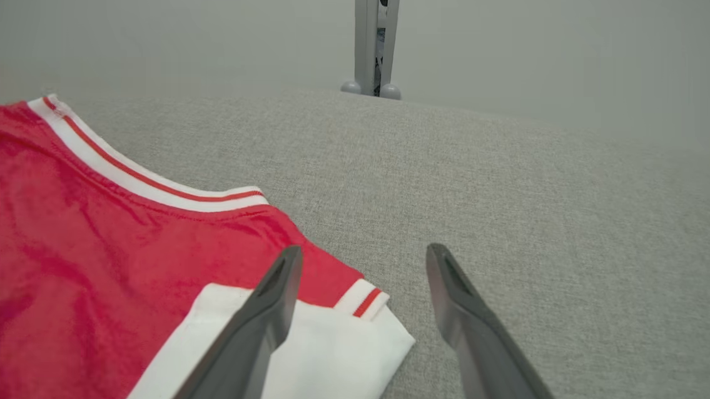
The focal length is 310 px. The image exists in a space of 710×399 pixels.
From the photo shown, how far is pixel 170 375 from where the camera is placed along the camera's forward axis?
0.383 feet

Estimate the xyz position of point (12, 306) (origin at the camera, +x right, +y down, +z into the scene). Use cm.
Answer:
(-14.8, 4.6, 12.6)

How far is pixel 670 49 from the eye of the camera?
0.42m

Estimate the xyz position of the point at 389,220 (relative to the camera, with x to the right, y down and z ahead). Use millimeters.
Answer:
(20, 13, 182)

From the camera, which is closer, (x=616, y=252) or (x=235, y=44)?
(x=616, y=252)

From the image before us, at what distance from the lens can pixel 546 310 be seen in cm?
15.0

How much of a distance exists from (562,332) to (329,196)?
0.462 ft

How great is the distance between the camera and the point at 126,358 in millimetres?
121

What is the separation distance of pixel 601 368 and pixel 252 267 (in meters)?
0.17

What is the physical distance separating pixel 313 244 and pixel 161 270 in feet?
0.24

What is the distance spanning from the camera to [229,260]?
0.15 m

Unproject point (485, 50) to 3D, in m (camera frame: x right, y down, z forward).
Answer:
(0.207, -0.238, 0.485)

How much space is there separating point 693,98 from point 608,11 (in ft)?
0.72

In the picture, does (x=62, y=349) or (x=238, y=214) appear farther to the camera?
(x=238, y=214)

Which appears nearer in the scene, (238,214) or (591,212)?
(238,214)

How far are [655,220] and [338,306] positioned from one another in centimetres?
22.5

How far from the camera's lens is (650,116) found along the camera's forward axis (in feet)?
1.64

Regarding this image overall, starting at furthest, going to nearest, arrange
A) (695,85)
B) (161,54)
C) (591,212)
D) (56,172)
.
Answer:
1. (161,54)
2. (695,85)
3. (591,212)
4. (56,172)

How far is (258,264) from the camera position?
0.15 metres

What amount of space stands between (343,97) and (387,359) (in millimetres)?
241

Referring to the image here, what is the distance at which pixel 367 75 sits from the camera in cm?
55.9

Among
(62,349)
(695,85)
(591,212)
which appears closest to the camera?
(62,349)

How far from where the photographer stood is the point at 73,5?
54.4 cm
